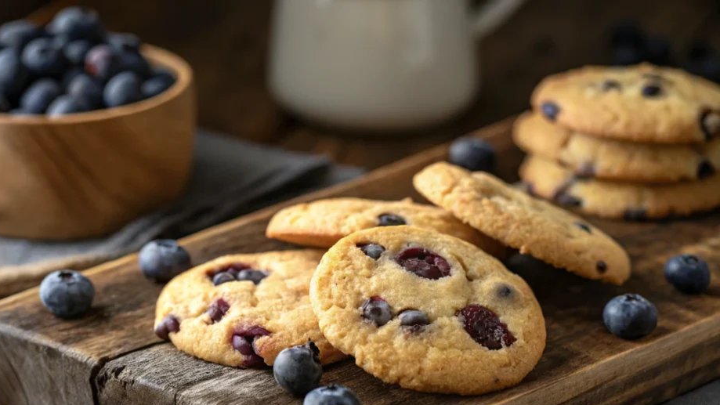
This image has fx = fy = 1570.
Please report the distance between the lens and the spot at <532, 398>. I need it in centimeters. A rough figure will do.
The spot at <532, 398> sits 43 centimetres from the camera.
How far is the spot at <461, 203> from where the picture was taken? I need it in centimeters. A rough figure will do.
Measured from the camera, the spot at <461, 203> is 47 centimetres away.
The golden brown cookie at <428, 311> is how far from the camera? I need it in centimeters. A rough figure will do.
The estimated depth of the golden brown cookie at <428, 311> from the camera is 44 centimetres.
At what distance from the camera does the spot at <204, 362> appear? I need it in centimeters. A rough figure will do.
The depth of the spot at <204, 362> is 45 centimetres.
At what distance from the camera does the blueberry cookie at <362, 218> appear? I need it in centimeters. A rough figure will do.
The estimated depth of the blueberry cookie at <362, 218> from the camera is 48 centimetres.
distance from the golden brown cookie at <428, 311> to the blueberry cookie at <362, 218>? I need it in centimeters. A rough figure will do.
The golden brown cookie at <428, 311> and the blueberry cookie at <362, 218> sit about 5 centimetres from each other.
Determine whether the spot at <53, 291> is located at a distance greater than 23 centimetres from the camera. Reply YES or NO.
YES
